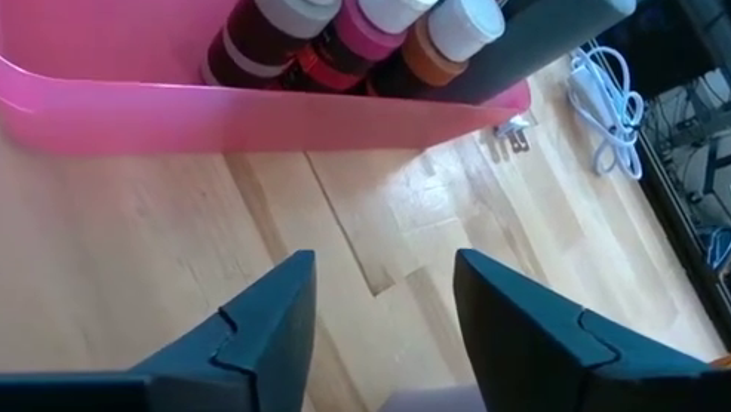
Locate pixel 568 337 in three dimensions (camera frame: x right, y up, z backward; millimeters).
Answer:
(28, -18, -67)

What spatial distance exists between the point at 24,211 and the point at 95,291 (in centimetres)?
3.8

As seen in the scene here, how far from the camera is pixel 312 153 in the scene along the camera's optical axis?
255 millimetres

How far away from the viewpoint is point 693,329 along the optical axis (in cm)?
45.3

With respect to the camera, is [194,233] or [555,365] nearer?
[555,365]

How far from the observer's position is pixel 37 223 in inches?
6.69

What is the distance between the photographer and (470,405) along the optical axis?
188 mm

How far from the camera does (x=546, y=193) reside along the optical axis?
1.240ft

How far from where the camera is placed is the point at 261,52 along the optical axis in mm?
196

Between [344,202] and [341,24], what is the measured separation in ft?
0.312

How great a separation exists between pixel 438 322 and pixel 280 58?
163mm

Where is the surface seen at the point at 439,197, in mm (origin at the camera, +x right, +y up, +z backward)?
(46, 5, -304)

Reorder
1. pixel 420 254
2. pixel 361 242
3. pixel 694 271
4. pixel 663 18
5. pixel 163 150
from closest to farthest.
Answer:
1. pixel 163 150
2. pixel 361 242
3. pixel 420 254
4. pixel 694 271
5. pixel 663 18

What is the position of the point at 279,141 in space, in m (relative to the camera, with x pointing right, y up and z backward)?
(-0.041, 0.031, -0.226)

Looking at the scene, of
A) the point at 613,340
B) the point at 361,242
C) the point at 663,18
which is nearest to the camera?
the point at 613,340

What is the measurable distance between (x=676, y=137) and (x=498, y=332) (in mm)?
3308

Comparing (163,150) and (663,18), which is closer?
(163,150)

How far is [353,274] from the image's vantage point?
246mm

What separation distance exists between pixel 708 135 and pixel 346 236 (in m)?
3.180

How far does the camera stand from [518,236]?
0.339 metres

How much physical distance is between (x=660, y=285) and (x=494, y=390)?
43.2 cm

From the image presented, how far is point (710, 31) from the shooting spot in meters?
2.265

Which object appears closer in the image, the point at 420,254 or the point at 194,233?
the point at 194,233
